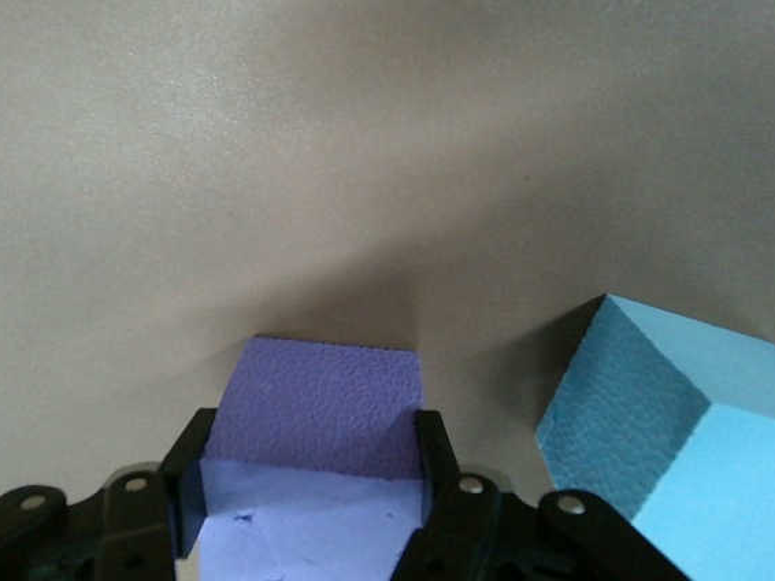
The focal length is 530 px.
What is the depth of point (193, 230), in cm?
17.3
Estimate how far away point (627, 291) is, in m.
0.172
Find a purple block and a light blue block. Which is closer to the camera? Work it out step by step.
Purple block: pixel (306, 406), depth ≈ 15.0 cm
Light blue block: pixel (664, 419), depth ≈ 12.9 cm
Depths: 12.9 < 15.0
Closer to the camera: light blue block
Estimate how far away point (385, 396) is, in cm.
15.7
